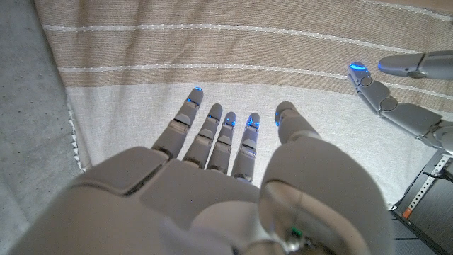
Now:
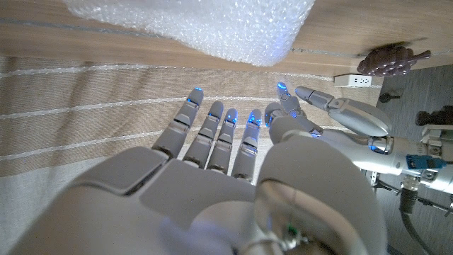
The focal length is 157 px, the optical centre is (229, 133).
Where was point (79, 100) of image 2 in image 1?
[144, 18]
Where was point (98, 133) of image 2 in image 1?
[160, 57]
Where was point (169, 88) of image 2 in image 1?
[232, 12]
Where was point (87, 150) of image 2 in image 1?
[150, 74]
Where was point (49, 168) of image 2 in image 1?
[120, 86]
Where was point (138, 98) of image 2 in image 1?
[199, 22]
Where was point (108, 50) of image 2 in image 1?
out of view
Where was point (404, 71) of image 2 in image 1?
out of view
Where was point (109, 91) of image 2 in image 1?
[171, 10]
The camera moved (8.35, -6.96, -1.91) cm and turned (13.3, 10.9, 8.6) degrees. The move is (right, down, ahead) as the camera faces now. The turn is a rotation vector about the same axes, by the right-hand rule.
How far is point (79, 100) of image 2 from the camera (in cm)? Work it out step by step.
In image 1: (144, 18)
Lens distortion: small, but non-square pixels can throw off triangulation
Depth ≈ 49.7 cm
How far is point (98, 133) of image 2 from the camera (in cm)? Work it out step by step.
In image 1: (160, 57)
Lens distortion: small, but non-square pixels can throw off triangulation
Depth ≈ 53.1 cm
